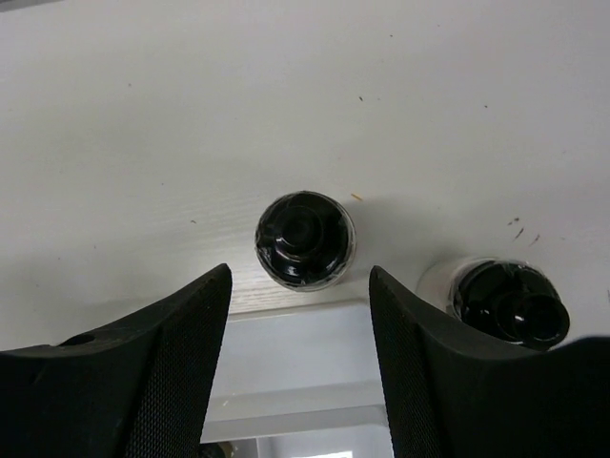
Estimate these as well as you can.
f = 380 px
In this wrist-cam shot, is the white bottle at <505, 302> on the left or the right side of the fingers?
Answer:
right
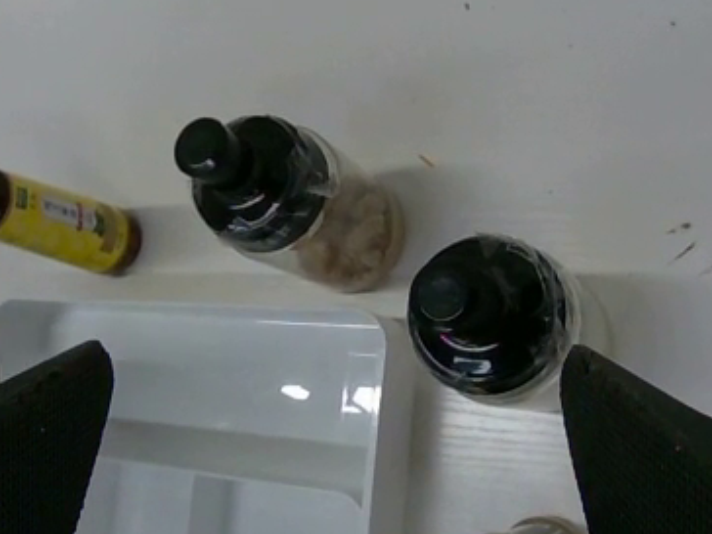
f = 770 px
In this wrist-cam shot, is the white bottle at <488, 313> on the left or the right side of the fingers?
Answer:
right
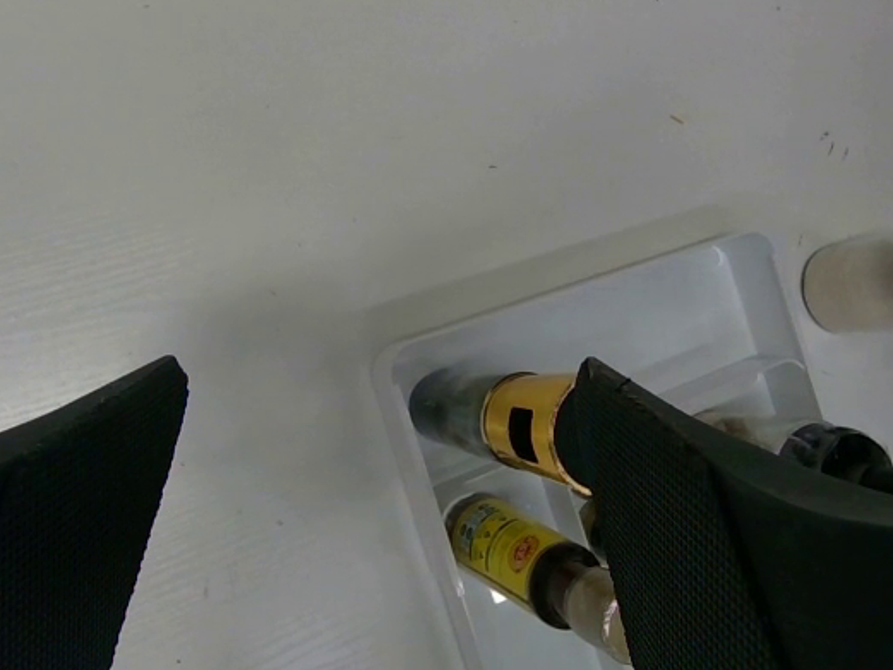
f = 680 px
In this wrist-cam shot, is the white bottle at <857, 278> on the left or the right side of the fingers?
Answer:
right
